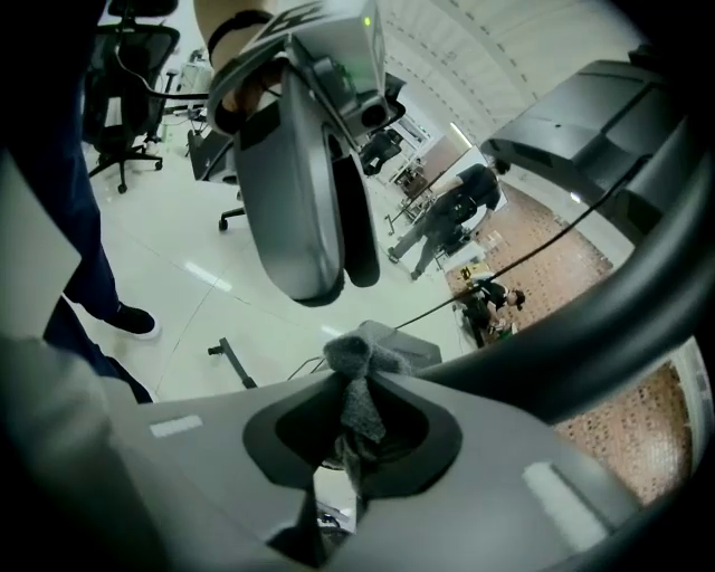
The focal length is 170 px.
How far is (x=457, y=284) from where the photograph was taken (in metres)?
2.917

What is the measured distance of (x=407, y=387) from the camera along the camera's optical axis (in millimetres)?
78

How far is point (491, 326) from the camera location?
2226 mm

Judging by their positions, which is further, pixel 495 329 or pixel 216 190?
pixel 495 329

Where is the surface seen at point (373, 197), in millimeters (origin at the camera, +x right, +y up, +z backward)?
(313, 1801, -3152)

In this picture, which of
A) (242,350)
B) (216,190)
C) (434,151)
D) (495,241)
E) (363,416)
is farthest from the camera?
(434,151)

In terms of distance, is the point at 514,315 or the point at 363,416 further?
the point at 514,315

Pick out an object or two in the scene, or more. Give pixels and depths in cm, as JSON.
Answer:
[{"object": "grey cloth", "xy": [355, 373], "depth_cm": 9.8}]

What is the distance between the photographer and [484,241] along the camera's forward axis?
114.32 inches

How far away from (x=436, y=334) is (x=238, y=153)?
214.1cm

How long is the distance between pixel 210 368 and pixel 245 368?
138mm

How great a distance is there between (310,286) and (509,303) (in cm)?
307.6

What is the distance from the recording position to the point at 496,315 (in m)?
2.200

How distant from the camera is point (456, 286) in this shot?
9.581 ft

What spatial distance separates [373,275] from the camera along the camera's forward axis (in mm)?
126

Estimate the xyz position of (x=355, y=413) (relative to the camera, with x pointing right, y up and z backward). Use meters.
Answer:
(-0.001, -0.066, -0.076)

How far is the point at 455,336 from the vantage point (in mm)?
2107

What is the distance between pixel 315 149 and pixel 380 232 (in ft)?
8.018
